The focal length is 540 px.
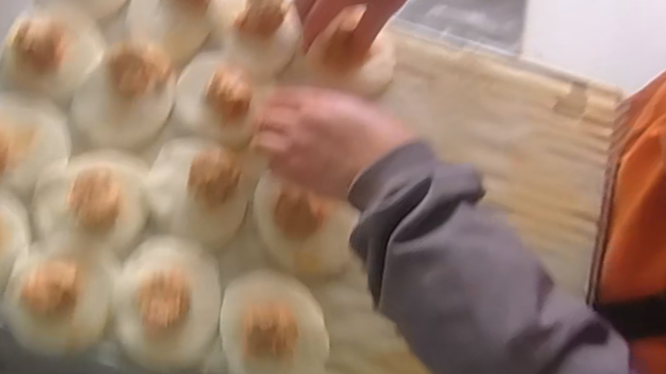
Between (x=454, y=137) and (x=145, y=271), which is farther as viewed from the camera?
(x=454, y=137)

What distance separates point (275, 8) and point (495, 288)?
348 mm

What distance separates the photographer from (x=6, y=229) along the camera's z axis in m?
0.43

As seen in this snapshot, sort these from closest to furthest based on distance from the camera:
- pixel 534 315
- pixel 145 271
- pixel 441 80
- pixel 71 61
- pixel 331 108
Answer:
pixel 534 315
pixel 331 108
pixel 145 271
pixel 71 61
pixel 441 80

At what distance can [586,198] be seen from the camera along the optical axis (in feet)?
1.76

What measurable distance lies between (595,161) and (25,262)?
533 mm

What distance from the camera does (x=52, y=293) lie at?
409mm

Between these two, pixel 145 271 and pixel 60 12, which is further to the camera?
pixel 60 12

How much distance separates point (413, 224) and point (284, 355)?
183 mm

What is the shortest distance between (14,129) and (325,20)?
30.6 cm

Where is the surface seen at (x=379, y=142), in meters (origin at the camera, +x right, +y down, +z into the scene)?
(0.031, -0.031, 0.388)

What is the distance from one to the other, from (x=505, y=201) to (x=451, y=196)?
213mm

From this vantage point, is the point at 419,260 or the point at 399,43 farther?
the point at 399,43

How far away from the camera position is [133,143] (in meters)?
0.49

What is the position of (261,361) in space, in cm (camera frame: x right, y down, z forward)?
(-6.0, 14.4, 43.6)

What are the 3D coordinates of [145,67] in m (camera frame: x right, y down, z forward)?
(-0.177, -0.113, 0.490)

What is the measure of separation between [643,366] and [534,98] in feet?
0.84

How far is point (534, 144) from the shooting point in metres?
0.55

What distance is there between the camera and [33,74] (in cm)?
48.3

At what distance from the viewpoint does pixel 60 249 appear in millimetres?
441

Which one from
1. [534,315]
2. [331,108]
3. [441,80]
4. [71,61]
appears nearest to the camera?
[534,315]

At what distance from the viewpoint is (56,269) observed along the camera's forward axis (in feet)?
1.36

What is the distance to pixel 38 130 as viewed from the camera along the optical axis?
1.553 ft
